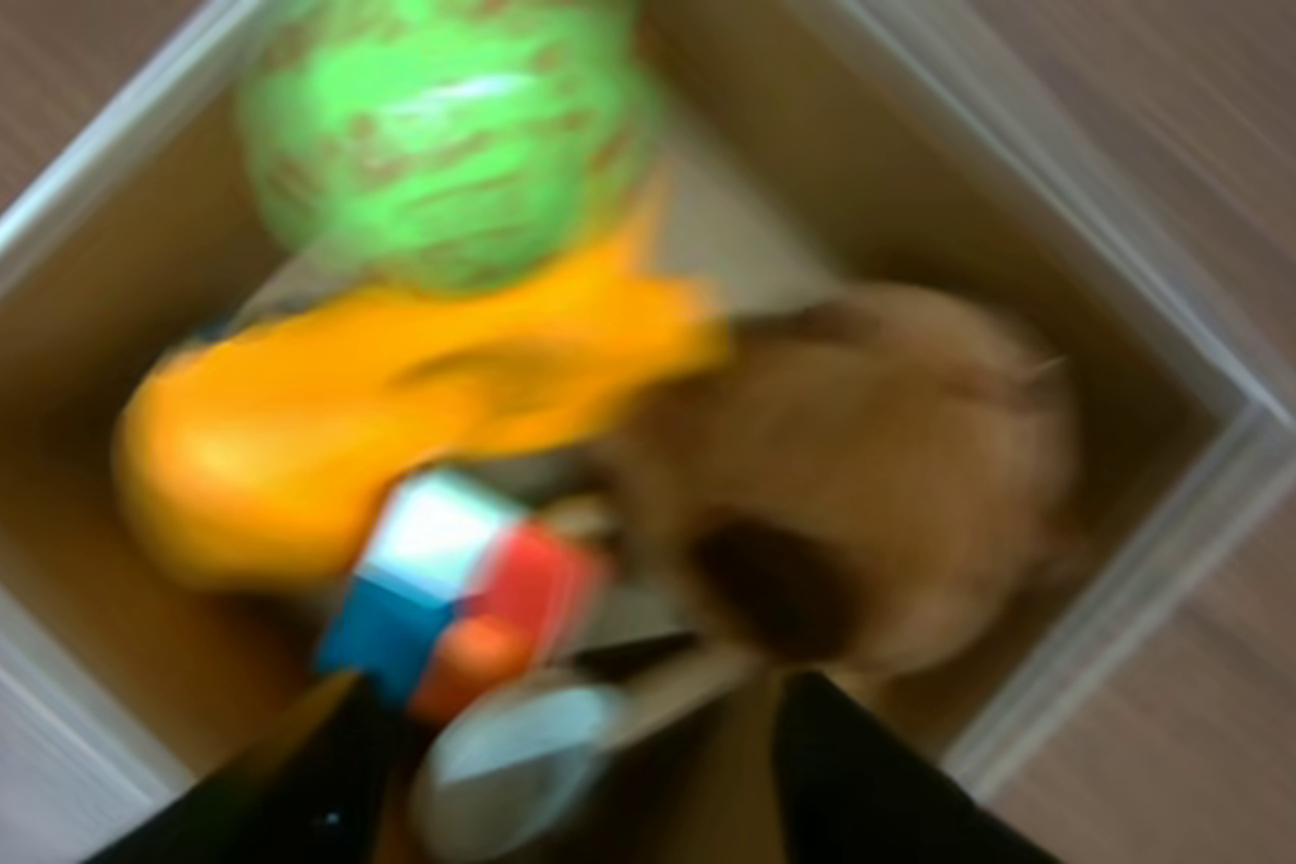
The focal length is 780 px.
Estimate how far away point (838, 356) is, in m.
0.139
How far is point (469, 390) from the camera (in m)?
0.167
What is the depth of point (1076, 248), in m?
0.155
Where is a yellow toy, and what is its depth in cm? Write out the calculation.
Location: (282, 418)
Edges: (128, 510), (704, 304)
Apparent size = √((704 − 128)² + (510 − 304)²) = 612 px
Actual size ≈ 13.5 cm
Distance from the camera = focal length × actual size / apparent size = 780 × 13.5 / 612 = 17.2 cm
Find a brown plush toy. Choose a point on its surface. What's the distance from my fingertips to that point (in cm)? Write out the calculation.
Where the fingertips would meet: at (565, 714), depth ≈ 9.5 cm
Brown plush toy: at (843, 476), depth ≈ 13.3 cm
Ahead = object depth − fingertip depth = 13.3 − 9.5 = 3.8 cm
Right of the fingertips ≈ 4.8 cm
Down from the fingertips ≈ -2.7 cm
Total distance = √(ahead² + right² + down²) = √(3.8² + 4.8² + (-2.7)²) = 6.7 cm
